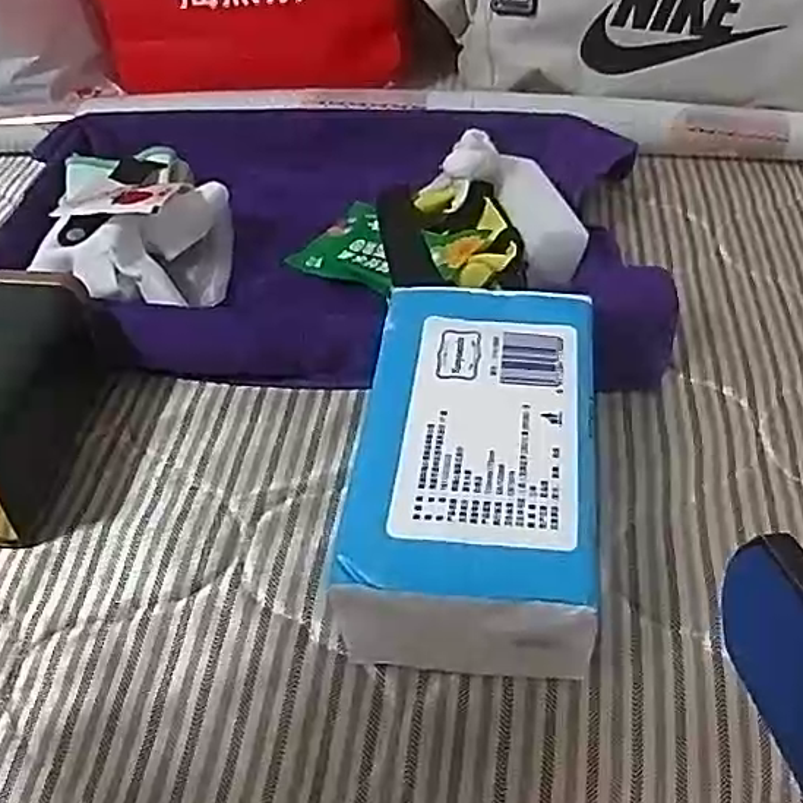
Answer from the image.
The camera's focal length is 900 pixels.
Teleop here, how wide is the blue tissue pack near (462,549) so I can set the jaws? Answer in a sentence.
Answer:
Measured across, the blue tissue pack near (462,549) comes to 8.8 cm.
